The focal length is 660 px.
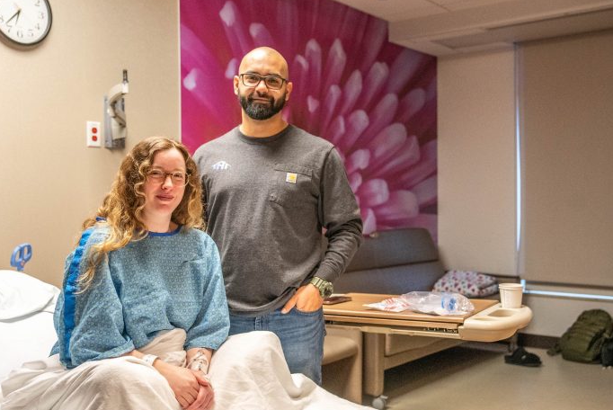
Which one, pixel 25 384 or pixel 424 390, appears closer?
pixel 25 384

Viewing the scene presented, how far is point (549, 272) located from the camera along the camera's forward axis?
5.40 m

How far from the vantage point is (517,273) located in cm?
557

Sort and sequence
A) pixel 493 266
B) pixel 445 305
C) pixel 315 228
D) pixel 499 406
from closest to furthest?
pixel 315 228
pixel 445 305
pixel 499 406
pixel 493 266

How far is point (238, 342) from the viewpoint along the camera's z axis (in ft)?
6.23

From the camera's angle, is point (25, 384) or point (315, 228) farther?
point (315, 228)

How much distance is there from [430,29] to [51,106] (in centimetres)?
306

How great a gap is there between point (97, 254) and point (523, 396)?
10.3 ft

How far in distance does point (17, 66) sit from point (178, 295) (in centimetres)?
163

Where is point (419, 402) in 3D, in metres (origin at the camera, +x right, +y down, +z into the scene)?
(0.68, 1.18, 3.92)

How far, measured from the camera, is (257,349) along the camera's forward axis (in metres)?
1.84

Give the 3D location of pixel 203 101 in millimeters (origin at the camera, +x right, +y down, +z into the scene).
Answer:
(-603, -609, 3854)

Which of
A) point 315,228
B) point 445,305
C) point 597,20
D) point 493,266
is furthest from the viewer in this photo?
point 493,266

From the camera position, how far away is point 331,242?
7.41 feet

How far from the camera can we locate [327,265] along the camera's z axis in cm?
214

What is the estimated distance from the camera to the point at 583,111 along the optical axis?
527cm

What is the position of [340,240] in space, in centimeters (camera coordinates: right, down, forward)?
(11, 12, 222)

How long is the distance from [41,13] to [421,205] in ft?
12.1

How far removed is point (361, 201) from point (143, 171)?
10.9ft

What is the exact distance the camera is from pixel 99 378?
5.08 feet

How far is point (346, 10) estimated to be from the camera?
4.90 meters

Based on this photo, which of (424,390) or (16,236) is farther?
(424,390)

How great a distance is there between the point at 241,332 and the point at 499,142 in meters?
4.11
